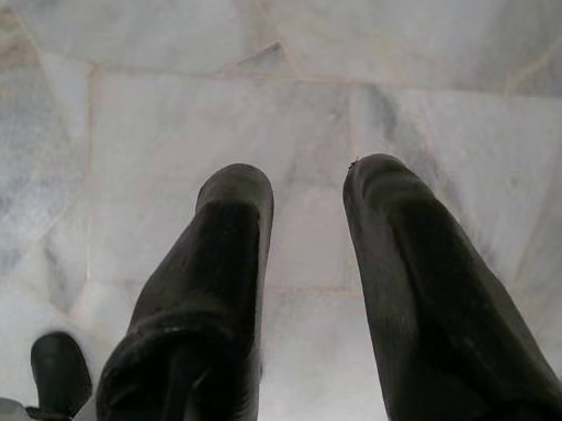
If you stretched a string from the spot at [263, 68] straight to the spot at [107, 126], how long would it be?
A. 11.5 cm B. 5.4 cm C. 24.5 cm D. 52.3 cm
C. 24.5 cm

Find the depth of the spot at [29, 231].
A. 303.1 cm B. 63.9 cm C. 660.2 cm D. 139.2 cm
B. 63.9 cm

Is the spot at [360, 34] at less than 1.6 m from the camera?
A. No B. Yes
B. Yes

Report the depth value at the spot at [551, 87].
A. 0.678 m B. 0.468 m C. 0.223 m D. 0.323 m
A. 0.678 m

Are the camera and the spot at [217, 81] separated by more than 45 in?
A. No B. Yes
A. No

